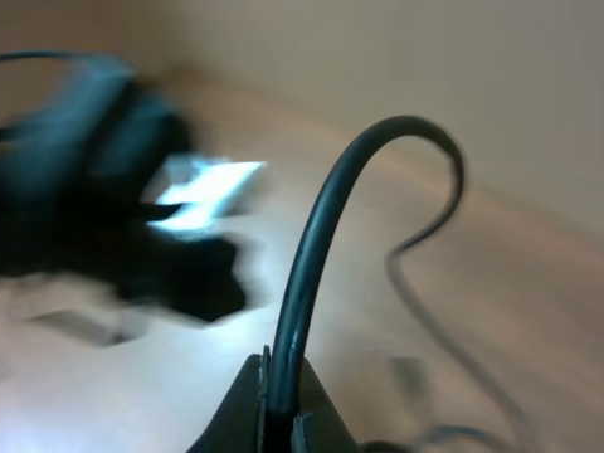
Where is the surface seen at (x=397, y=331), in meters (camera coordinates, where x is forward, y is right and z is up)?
(0.491, 0.112, -0.125)

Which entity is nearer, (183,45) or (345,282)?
(345,282)

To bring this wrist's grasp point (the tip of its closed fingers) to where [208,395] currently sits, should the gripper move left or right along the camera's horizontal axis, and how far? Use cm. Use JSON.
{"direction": "left", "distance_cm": 10.4}

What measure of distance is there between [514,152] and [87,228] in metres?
0.461

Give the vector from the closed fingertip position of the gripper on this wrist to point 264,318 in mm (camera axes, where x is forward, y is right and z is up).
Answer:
(419, -42, -82)

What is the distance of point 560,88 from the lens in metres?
0.401

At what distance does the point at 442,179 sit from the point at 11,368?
0.634m

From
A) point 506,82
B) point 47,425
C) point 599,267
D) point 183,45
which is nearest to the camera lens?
point 506,82

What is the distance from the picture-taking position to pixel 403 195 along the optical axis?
1.966 feet

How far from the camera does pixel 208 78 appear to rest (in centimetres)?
78.0

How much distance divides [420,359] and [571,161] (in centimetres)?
26.8

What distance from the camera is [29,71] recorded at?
0.689 metres

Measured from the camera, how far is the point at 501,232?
550 mm

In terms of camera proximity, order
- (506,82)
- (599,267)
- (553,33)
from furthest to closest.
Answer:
(599,267) → (506,82) → (553,33)

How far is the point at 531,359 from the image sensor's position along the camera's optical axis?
1.505 feet

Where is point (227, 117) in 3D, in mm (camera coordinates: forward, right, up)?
(737, -138, 199)

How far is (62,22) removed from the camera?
703 mm

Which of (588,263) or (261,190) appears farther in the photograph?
(261,190)

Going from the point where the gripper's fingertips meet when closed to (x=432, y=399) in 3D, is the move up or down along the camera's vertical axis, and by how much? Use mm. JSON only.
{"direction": "down", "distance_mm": 151}

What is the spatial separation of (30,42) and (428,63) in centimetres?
66.4

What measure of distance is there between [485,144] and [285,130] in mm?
328

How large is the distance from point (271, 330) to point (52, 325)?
0.307 metres

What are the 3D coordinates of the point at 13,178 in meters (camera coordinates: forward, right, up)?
(0.171, -0.127, 0.021)

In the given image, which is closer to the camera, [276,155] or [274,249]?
[274,249]

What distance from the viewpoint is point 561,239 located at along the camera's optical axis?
526mm

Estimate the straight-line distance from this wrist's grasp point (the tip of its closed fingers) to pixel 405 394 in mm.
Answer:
403

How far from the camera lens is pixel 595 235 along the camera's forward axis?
494 mm
